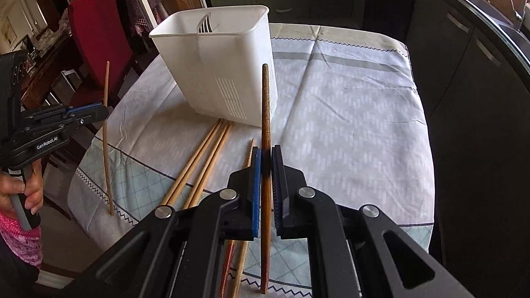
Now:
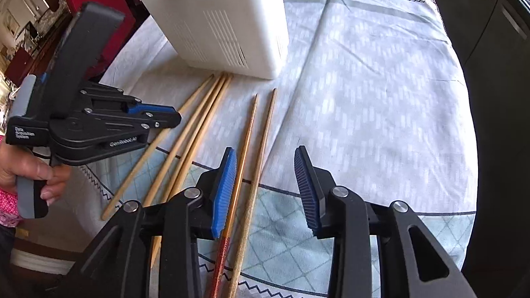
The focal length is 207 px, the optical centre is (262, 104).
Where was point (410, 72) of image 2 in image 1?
[375, 118]
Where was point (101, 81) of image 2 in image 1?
[112, 116]
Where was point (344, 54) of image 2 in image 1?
[321, 106]
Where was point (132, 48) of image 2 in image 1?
[140, 89]
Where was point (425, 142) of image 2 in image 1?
[384, 172]
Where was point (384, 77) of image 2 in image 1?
[352, 123]
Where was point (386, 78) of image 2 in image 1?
[354, 124]
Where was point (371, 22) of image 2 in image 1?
[345, 77]
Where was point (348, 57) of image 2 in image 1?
[324, 108]
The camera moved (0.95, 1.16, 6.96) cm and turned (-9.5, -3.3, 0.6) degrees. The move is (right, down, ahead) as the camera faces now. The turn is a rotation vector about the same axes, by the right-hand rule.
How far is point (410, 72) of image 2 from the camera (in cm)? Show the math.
Same point in image 1: (375, 118)
Lens distortion: too large to triangulate
Depth by eye ≈ 19.5 cm
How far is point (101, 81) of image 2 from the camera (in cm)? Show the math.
Same point in image 1: (112, 116)
Lens distortion: too large to triangulate
Depth by eye ≈ 32.0 cm
